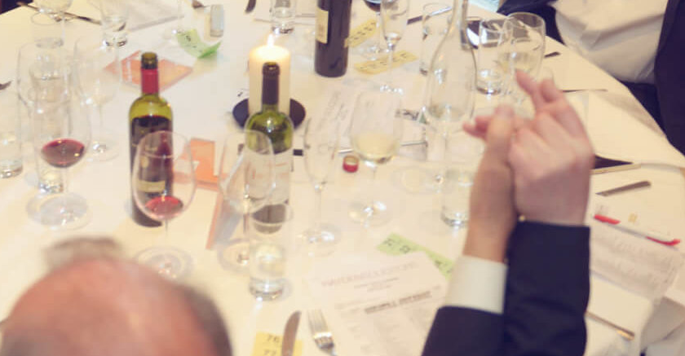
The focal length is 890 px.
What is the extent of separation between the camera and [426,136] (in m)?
1.92

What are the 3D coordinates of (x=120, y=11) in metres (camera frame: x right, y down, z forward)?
(-0.57, -0.42, 2.21)

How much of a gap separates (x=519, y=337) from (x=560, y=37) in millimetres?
2034

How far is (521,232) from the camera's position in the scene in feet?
4.01

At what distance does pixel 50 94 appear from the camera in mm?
1737

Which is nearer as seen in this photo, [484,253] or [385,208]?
[484,253]

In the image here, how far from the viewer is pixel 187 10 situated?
240 cm

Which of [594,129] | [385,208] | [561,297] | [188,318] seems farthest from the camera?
[594,129]

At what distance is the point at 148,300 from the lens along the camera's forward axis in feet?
3.01

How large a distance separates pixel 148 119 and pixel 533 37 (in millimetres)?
943

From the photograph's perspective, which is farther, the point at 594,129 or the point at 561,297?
the point at 594,129

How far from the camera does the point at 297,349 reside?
4.66ft

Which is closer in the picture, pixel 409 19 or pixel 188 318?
pixel 188 318

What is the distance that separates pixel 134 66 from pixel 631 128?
117 centimetres

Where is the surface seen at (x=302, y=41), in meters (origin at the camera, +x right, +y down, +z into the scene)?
(-0.11, -0.36, 2.33)

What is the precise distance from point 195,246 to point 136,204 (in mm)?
130

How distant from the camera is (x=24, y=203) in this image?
1.66 metres

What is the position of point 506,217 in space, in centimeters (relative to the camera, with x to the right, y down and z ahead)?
(22, 5, 126)

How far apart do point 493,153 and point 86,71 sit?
1.13 meters

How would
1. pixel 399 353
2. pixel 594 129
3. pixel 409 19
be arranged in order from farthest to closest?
pixel 409 19 → pixel 594 129 → pixel 399 353

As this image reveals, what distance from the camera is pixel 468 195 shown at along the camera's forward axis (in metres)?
1.72

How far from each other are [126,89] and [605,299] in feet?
3.69

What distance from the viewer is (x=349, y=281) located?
5.09ft
